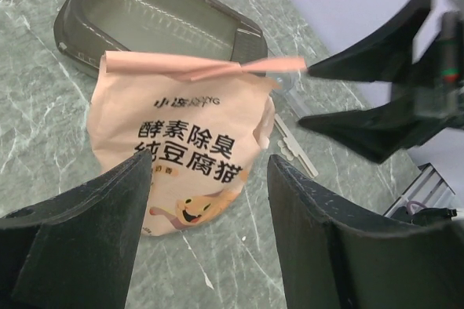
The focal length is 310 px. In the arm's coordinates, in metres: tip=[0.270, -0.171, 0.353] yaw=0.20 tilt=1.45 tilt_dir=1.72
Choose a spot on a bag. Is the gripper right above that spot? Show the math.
Bag: at (202, 113)
Spot straight below the gripper: (120, 257)
Gap right in the image: about 0.032 m
Gap up in the image: about 0.108 m
Image right, in the arm's axes = (cos(yaw), sin(yaw)) = (cos(0.20), sin(0.20)) = (0.980, 0.199)
Image up, in the arm's axes = (-sin(yaw), cos(yaw)) = (-0.199, 0.980)
Move = gap right * image right + gap up * image up = 0.032 * (0.980, 0.199) + 0.108 * (-0.199, 0.980) = (0.010, 0.112) m
Goal = tip + move = (0.270, -0.171) + (0.010, 0.112) = (0.280, -0.059) m
Length of the move = sqrt(0.010^2 + 0.112^2) = 0.112 m
Lined up (within 0.02 m)? 0.112 >= 0.02, so no
